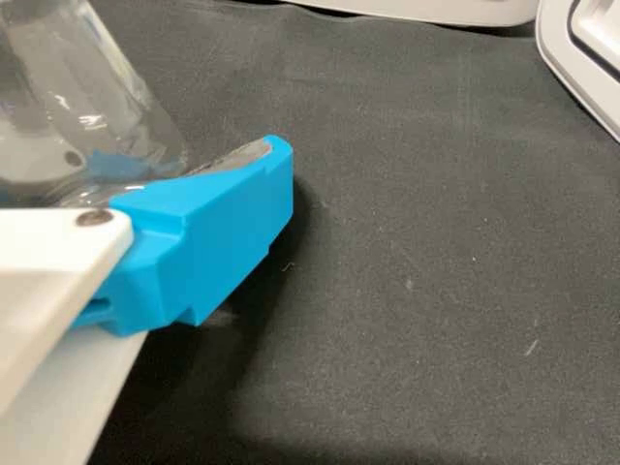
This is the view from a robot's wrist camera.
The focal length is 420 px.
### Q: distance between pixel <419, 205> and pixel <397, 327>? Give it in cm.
6.3

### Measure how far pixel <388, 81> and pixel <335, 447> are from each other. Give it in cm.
19.9

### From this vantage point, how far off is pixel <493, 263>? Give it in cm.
17.8

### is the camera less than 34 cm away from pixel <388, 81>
yes

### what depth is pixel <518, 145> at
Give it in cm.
22.2

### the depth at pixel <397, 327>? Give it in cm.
15.9

